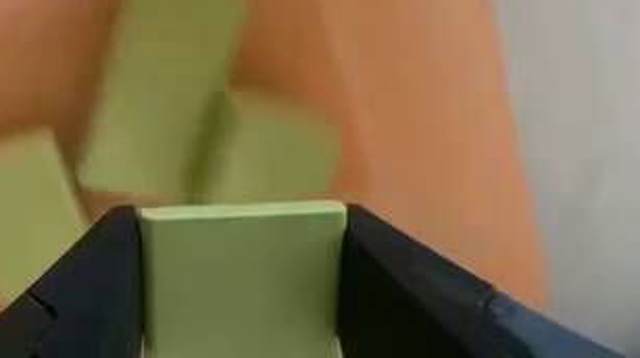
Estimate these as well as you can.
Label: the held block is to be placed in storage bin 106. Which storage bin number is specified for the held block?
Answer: The held block is to be placed in storage bin 106.
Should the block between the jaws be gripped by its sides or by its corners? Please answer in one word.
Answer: Sides
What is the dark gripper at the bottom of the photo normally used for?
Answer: It is normally used for grasping and holding objects.
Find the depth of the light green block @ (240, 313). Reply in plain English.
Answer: Roughly 4.0 in.
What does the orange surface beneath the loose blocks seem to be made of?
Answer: It seems to be made of smooth plastic.
